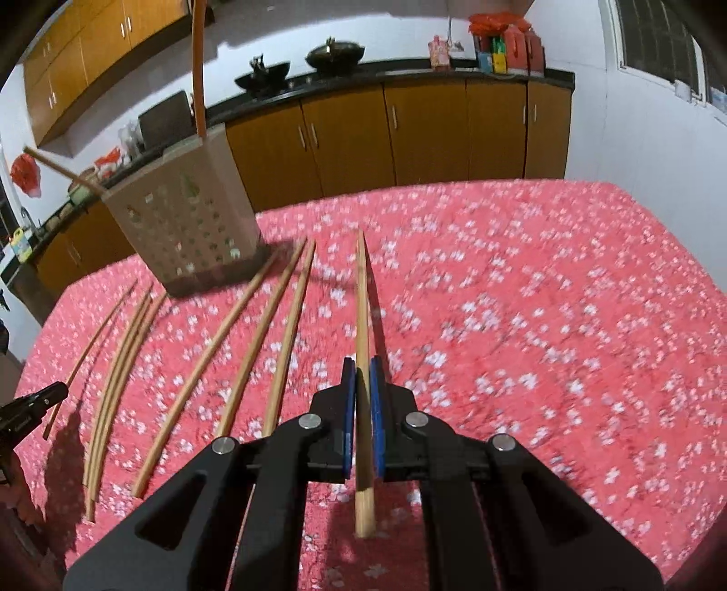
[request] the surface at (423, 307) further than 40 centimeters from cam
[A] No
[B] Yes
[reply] A
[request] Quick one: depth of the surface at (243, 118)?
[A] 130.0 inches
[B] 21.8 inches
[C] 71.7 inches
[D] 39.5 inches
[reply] D
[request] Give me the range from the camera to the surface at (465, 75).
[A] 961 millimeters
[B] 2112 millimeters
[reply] A
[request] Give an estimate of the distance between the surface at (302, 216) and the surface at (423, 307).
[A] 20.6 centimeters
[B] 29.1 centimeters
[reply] A
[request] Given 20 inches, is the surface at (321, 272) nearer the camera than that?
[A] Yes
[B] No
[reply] A
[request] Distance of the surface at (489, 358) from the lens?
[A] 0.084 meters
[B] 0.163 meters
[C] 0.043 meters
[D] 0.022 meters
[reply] B
